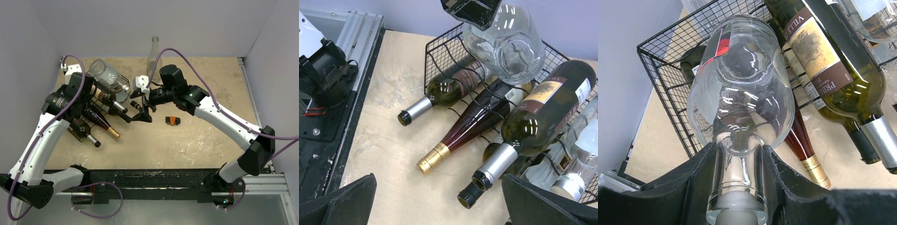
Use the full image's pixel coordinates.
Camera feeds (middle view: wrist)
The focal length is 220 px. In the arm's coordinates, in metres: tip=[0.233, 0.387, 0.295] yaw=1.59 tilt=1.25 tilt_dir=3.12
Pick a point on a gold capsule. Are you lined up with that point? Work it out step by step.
Gold capsule: at (434, 158)
Going straight down, the gripper lands at: (419, 222)
Offset right in the picture ≈ 0.020 m
Offset up in the picture ≈ 0.103 m
Picture right, in the arm's axes = (cos(yaw), sin(yaw)) = (cos(1.59), sin(1.59)) = (-0.019, 1.000)
Picture up, in the arm's axes = (-sin(yaw), cos(yaw)) = (-1.000, -0.019)
Move = offset right × picture right + offset up × picture up = 0.020 × (-0.019, 1.000) + 0.103 × (-1.000, -0.019) = (-0.103, 0.018) m
Goal = tip + move = (0.233, 0.387) + (-0.103, 0.018) = (0.130, 0.405) m
Length of the move = √((-0.103)² + 0.018²) = 0.105 m
Lined up (within 0.02 m)? 0.105 ≥ 0.02, so no
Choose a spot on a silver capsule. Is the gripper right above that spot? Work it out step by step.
Silver capsule: at (500, 161)
Going straight down, the gripper lands at: (419, 222)
Offset right in the picture ≈ 0.097 m
Offset up in the picture ≈ 0.060 m
Picture right, in the arm's axes = (cos(yaw), sin(yaw)) = (cos(1.59), sin(1.59)) = (-0.019, 1.000)
Picture up, in the arm's axes = (-sin(yaw), cos(yaw)) = (-1.000, -0.019)
Move = offset right × picture right + offset up × picture up = 0.097 × (-0.019, 1.000) + 0.060 × (-1.000, -0.019) = (-0.062, 0.096) m
Goal = tip + move = (0.233, 0.387) + (-0.062, 0.096) = (0.171, 0.483) m
Length of the move = √((-0.062)² + 0.096²) = 0.114 m
Lined up (within 0.02 m)? 0.114 ≥ 0.02, so no
